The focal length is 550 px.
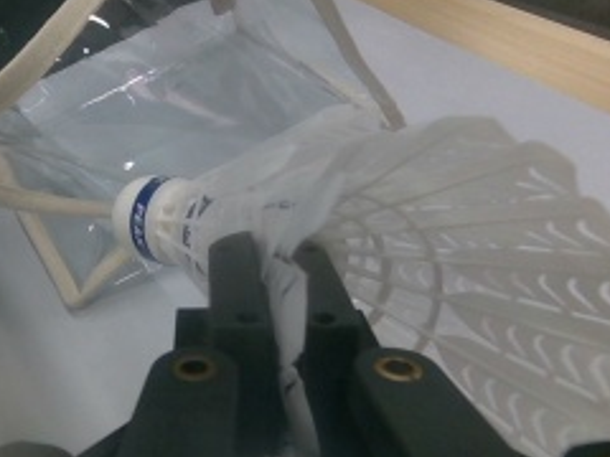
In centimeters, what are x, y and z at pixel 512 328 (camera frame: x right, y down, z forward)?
(5.2, 2.6, 15.2)

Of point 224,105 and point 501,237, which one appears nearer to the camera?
point 501,237

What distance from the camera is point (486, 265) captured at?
0.156 metres

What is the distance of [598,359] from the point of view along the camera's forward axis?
0.483 ft

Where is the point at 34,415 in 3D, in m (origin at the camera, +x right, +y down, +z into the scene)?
(-0.140, 0.098, 0.266)

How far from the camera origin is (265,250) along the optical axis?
4.80 inches

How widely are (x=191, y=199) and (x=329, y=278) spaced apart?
77 millimetres

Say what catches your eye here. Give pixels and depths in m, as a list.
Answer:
- skirt [438,245]: 0.160 m

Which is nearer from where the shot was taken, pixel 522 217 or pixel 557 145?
pixel 522 217

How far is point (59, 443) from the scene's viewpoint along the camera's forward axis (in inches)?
10.06

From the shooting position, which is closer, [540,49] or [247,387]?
[247,387]

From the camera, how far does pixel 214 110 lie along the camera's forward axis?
0.423 m

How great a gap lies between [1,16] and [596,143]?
0.420 meters

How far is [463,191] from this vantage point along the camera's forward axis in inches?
6.40

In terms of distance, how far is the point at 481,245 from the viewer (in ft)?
0.514

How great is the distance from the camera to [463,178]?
164 mm

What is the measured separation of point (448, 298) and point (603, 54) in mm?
387

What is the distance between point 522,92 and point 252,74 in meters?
0.195
